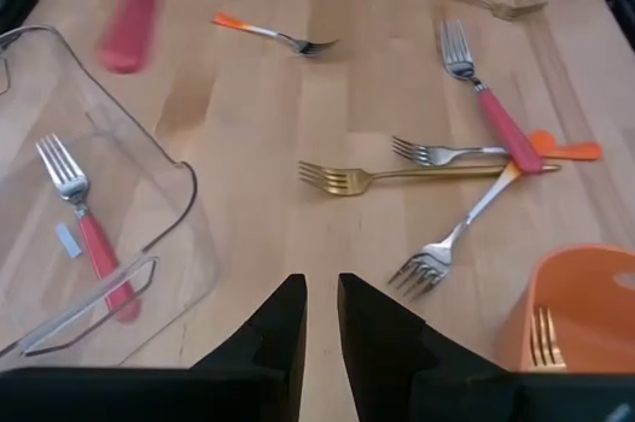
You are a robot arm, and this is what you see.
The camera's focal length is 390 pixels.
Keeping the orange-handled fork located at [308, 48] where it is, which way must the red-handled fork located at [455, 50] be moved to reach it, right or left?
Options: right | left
left
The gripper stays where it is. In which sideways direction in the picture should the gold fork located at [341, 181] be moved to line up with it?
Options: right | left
left
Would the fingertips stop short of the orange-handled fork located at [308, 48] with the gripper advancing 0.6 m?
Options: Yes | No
No
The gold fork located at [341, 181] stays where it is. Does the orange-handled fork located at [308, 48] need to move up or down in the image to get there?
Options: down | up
down
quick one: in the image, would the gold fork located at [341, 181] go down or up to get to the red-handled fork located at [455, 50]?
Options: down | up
up
